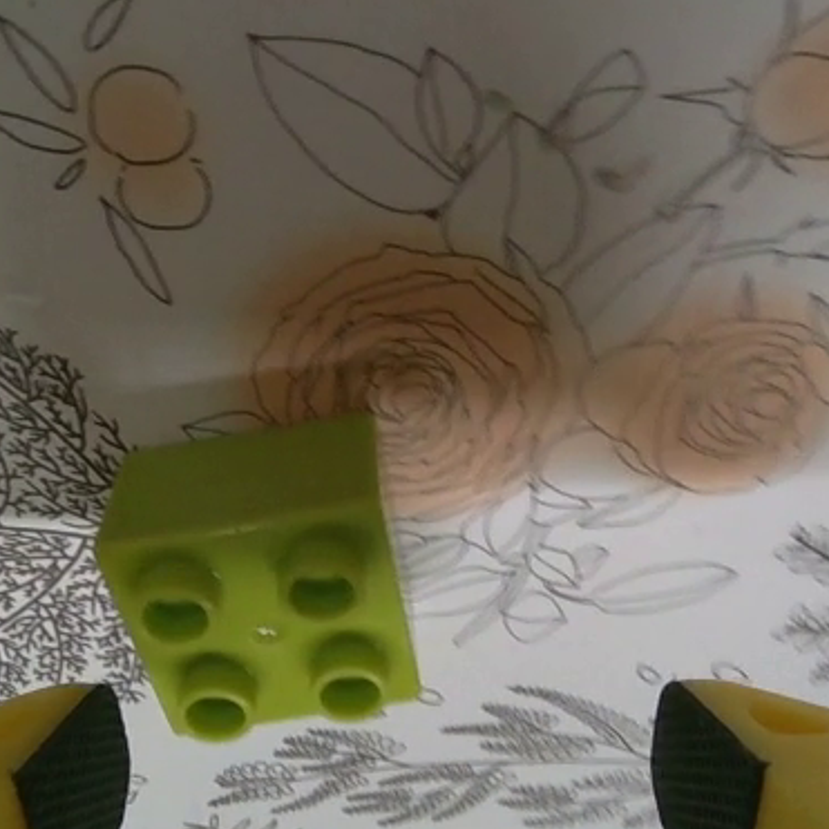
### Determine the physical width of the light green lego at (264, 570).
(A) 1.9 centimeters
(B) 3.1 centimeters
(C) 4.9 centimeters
(B)

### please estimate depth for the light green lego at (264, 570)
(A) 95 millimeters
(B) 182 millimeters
(A)

